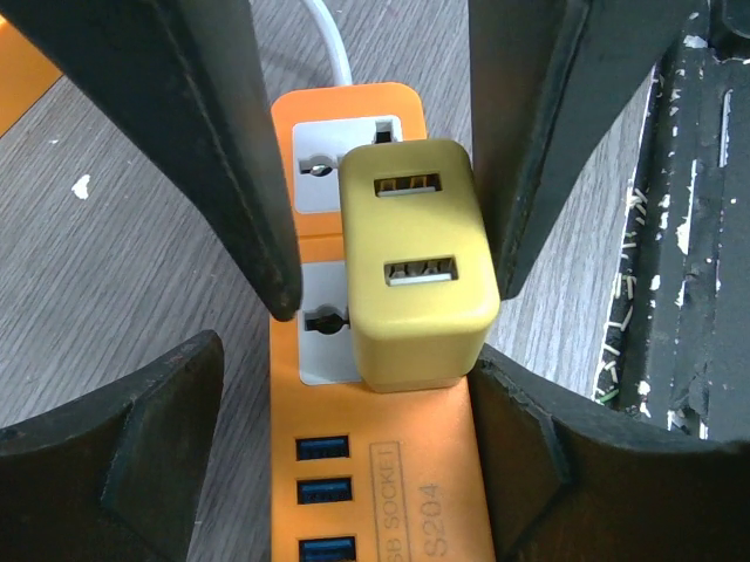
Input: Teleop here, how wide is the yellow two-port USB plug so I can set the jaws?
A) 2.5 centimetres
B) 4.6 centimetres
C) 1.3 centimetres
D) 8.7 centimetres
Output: A
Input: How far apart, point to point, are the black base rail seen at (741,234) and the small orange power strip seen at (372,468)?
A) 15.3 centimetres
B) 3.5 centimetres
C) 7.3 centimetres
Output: A
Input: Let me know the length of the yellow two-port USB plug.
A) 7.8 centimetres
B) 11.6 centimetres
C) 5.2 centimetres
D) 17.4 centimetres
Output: C
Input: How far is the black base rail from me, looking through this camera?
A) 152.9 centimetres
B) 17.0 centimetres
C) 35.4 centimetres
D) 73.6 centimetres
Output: B
